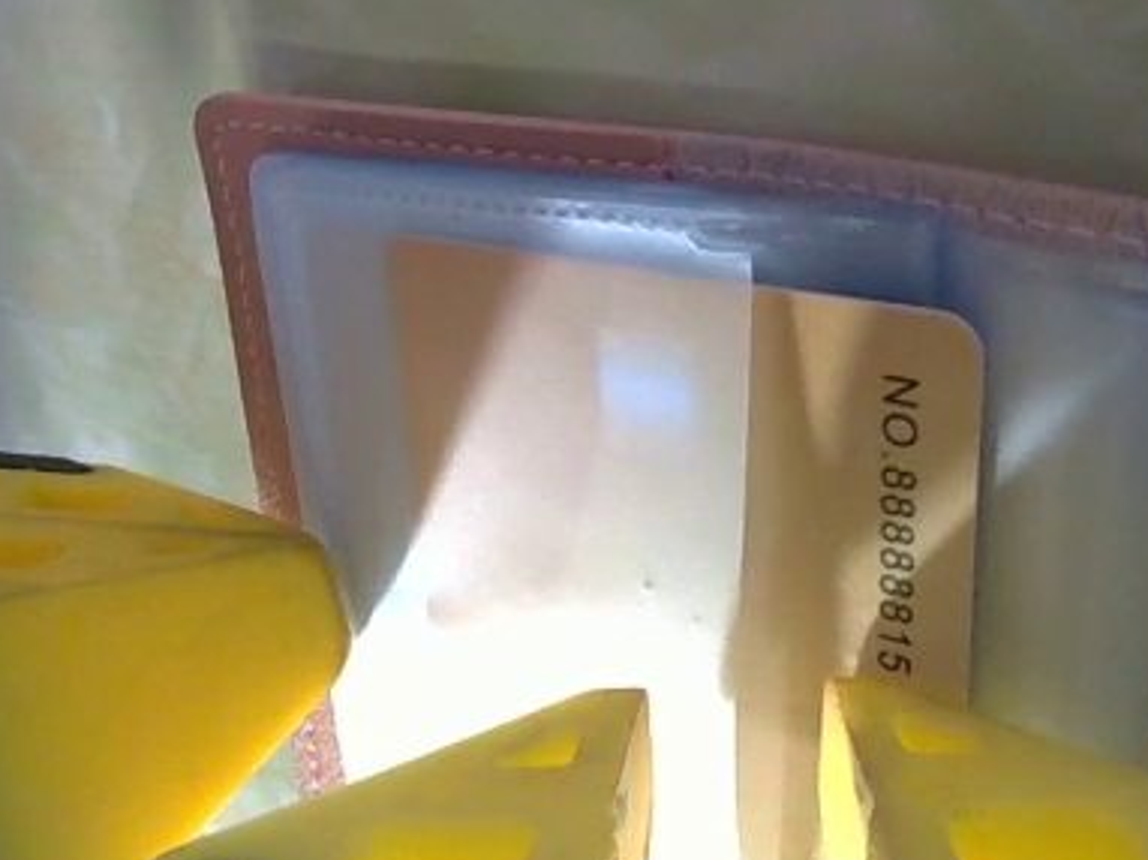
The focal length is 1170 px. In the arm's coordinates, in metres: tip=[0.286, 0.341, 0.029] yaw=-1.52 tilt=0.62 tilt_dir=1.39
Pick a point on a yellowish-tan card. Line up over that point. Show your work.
Yellowish-tan card: at (861, 431)
Going straight down, the gripper lands at: (797, 682)
Error right in the picture ≈ 0.006 m
Error up in the picture ≈ 0.026 m
Picture right, in the arm's axes = (cos(yaw), sin(yaw)) = (cos(-1.52), sin(-1.52)) = (0.051, -0.999)
Picture up, in the arm's axes = (-sin(yaw), cos(yaw)) = (0.999, 0.051)
Move = error right × picture right + error up × picture up = 0.006 × (0.051, -0.999) + 0.026 × (0.999, 0.051) = (0.026, -0.005) m
Target = tip + move = (0.286, 0.341) + (0.026, -0.005) = (0.312, 0.336) m
Distance to move = √(0.026² + (-0.005)²) = 0.026 m
Already lined up (within 0.02 m)? 0.026 ≥ 0.02, so no
